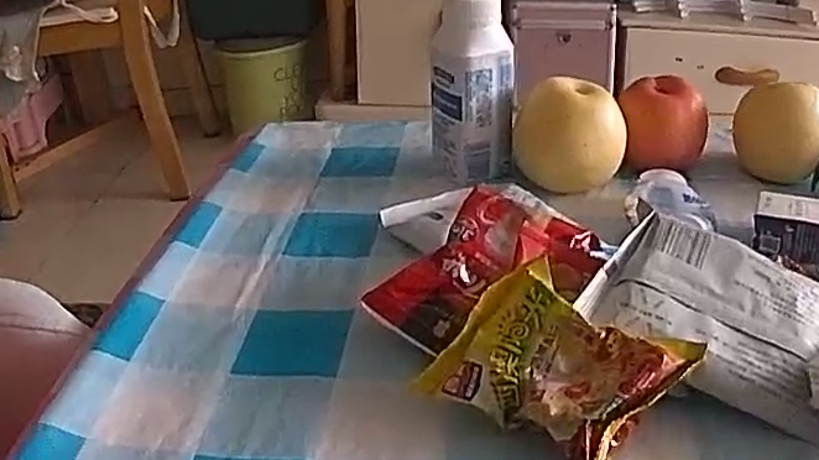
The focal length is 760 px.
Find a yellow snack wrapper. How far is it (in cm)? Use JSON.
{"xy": [556, 372], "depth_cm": 32.2}
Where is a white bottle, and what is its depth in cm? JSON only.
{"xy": [471, 87], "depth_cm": 50.4}
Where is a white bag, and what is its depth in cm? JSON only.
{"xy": [723, 315], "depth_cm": 33.8}
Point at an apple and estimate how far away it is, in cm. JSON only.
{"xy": [663, 124], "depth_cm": 52.0}
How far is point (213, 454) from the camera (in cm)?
32.5
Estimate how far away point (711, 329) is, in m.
0.334
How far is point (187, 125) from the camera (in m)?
1.866
